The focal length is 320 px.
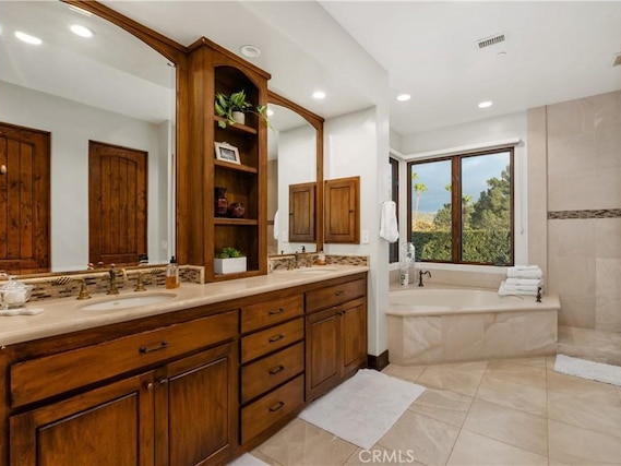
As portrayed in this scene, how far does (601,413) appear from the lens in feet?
6.72

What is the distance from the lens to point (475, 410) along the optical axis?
2.14 meters

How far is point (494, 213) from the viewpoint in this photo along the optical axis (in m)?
4.03

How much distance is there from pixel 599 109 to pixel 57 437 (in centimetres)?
502

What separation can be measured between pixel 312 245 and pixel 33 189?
2.11 metres

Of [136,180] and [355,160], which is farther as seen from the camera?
[355,160]

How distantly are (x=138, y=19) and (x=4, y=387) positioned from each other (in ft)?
5.93

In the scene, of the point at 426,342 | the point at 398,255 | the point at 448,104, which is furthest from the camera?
the point at 398,255

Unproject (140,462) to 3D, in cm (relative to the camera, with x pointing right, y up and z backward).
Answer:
(-68, -91, -131)

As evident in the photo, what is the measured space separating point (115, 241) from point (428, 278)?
12.4ft

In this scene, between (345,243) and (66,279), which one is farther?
(345,243)

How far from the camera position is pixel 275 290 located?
1.91 m

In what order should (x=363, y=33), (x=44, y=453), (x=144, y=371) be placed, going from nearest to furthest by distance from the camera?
1. (x=44, y=453)
2. (x=144, y=371)
3. (x=363, y=33)

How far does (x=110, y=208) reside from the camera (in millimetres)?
1789

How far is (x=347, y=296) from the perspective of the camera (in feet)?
8.38

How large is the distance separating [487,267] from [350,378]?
2488 millimetres

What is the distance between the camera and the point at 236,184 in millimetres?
2425

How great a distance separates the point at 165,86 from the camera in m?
2.01

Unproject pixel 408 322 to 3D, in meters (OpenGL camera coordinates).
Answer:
(0.91, -0.82, -2.92)

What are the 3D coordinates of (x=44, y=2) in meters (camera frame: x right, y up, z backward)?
(-1.24, 1.07, -1.55)

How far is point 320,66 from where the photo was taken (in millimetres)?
2235

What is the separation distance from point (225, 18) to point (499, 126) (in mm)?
3586

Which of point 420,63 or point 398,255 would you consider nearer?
point 420,63
